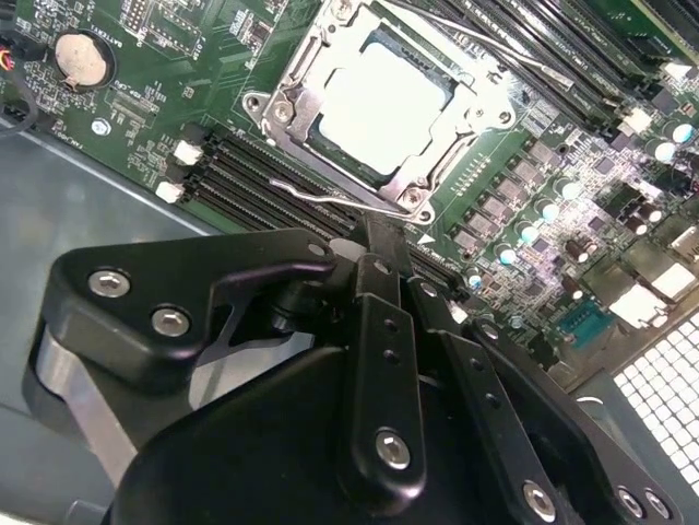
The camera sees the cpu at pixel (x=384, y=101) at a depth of 18 centimetres.
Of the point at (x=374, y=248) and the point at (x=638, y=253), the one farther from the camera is the point at (x=638, y=253).
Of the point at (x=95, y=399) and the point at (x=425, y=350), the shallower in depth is the point at (x=95, y=399).
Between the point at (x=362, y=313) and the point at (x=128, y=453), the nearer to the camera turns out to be the point at (x=128, y=453).
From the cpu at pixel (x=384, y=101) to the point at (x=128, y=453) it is 16 centimetres.
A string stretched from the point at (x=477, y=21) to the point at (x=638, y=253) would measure 14 centimetres.
